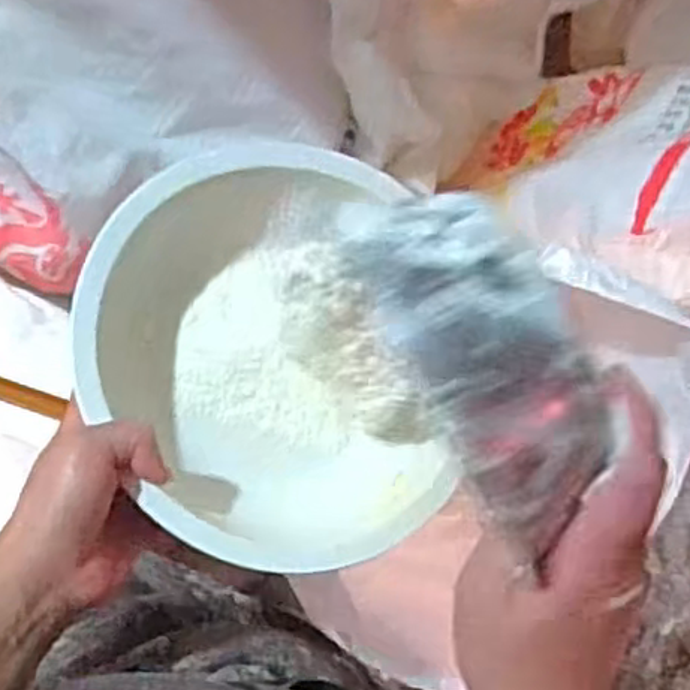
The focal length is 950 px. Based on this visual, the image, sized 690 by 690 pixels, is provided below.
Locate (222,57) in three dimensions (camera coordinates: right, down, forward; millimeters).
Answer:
(-109, -247, 863)

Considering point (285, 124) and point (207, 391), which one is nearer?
point (207, 391)

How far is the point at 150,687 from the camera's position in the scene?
0.277 meters

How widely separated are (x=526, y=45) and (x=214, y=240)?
67.2 cm

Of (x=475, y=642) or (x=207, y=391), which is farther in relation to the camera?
(x=207, y=391)

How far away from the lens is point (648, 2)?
113.7 centimetres

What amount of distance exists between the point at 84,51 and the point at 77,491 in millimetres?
549

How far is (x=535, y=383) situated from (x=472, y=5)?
0.805 meters

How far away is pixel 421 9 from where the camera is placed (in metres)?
1.017

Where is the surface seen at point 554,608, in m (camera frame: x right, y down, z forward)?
(0.077, 0.097, 0.344)

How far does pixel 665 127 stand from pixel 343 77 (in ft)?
1.007

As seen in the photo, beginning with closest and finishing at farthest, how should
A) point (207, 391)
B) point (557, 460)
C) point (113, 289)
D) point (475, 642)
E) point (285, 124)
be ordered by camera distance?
point (557, 460) < point (475, 642) < point (113, 289) < point (207, 391) < point (285, 124)

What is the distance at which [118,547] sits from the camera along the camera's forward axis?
0.434 metres

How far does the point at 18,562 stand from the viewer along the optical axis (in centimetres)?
39.9

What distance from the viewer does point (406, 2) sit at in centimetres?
100.5

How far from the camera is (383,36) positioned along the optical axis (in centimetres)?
99.6

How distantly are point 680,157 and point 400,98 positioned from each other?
29.5 cm

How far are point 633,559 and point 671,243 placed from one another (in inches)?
20.90

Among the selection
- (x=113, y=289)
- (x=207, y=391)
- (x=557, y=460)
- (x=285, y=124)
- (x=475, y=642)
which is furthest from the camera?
(x=285, y=124)

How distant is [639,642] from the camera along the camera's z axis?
4.535 feet

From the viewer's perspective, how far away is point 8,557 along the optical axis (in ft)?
1.312

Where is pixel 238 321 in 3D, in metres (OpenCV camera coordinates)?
(-0.059, -0.012, 0.521)
